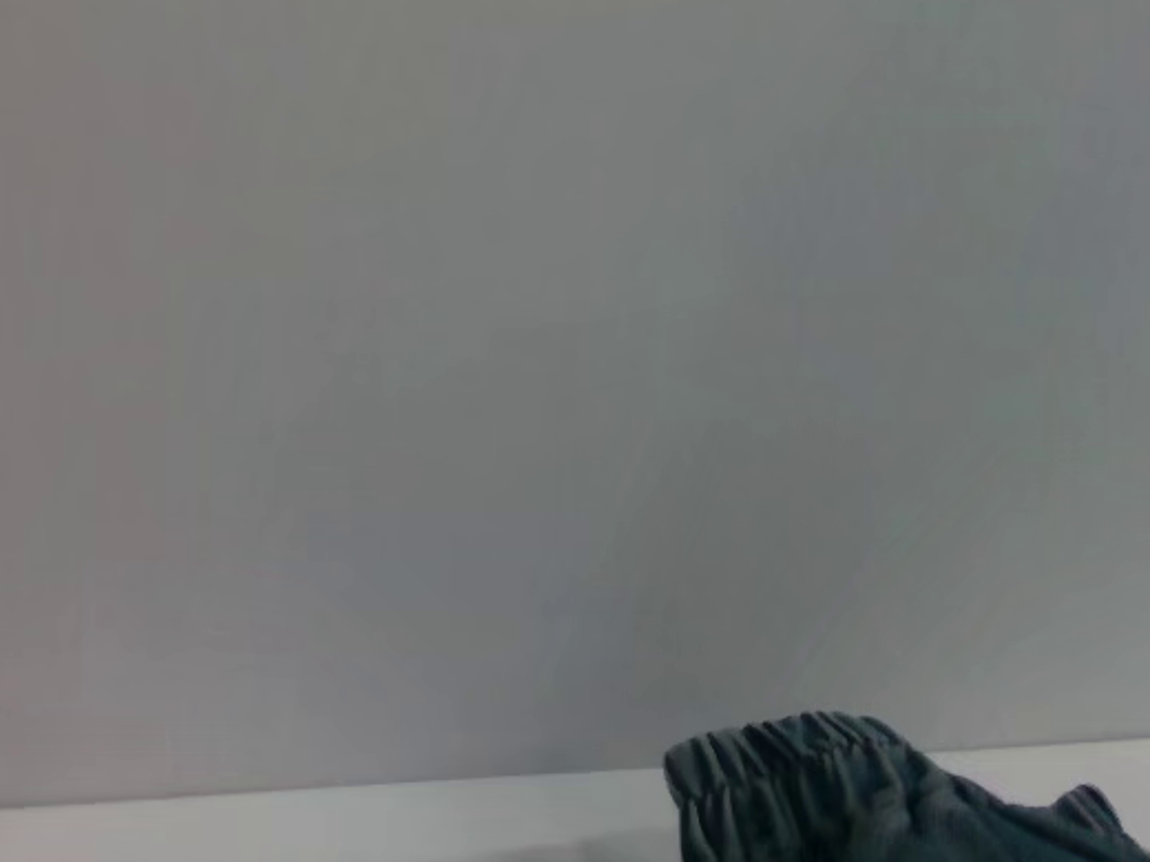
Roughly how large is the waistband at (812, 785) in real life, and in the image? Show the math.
Physical size ≈ 7.2 cm
Endpoints: (682, 813), (929, 762)
Size in pixels = sqrt((929 - 682)^2 + (813 - 762)^2) = 252 px
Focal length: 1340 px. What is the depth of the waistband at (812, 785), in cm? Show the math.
Depth = focal length * physical size / size in pixels = 1340 * 7.2 / 252 = 38.3 cm
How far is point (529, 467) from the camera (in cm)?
40.2
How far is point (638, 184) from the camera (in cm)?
36.7
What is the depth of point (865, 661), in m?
0.50
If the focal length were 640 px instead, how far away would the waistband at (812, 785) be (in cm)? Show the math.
Depth = focal length * physical size / size in pixels = 640 * 7.2 / 252 = 18.3 cm
